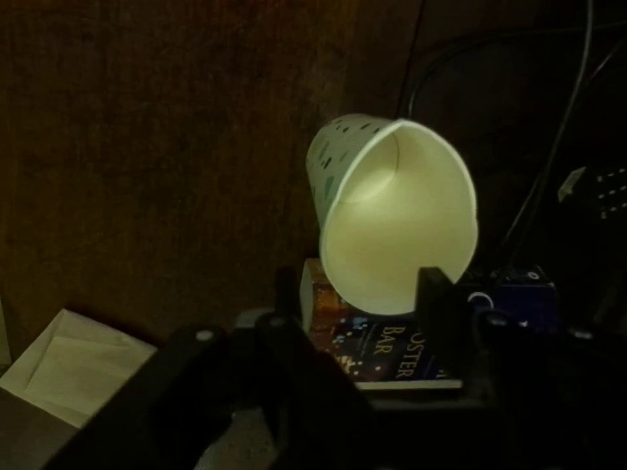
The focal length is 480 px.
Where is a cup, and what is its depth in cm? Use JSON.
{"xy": [392, 190], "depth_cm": 31.5}
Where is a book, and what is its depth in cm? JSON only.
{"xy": [375, 343], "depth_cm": 35.4}
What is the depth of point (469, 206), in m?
0.221
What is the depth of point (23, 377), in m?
0.386
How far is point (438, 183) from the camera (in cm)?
24.9
